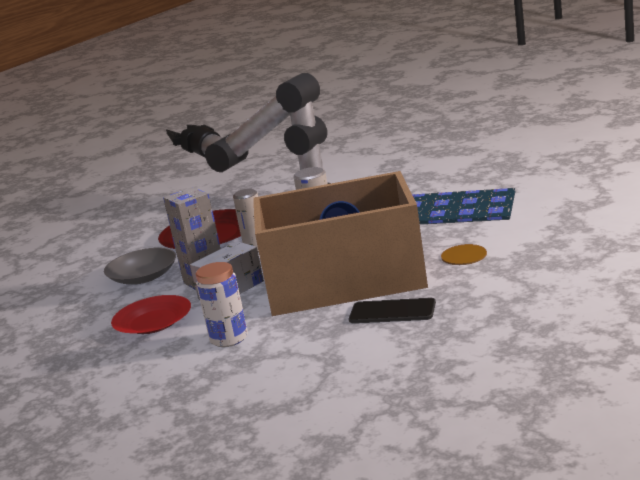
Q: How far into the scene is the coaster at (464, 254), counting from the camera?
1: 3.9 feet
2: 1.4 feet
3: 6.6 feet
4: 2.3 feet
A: 3
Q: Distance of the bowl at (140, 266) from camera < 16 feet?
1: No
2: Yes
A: 2
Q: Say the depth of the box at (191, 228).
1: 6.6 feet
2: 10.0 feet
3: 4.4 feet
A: 1
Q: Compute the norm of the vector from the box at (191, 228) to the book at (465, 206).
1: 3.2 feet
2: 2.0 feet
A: 2
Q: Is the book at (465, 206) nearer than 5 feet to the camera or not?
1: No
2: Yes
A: 1
